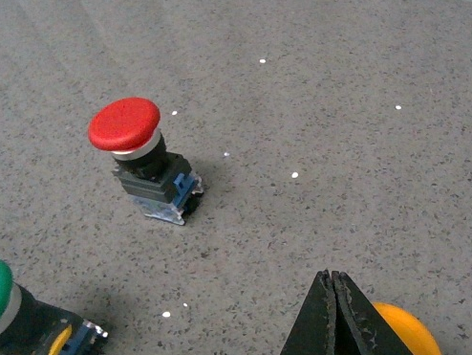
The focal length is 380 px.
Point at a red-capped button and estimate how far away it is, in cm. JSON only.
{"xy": [124, 125], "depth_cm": 20.0}
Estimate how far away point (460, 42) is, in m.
0.341
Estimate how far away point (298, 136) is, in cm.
29.1
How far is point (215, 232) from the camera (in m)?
0.245
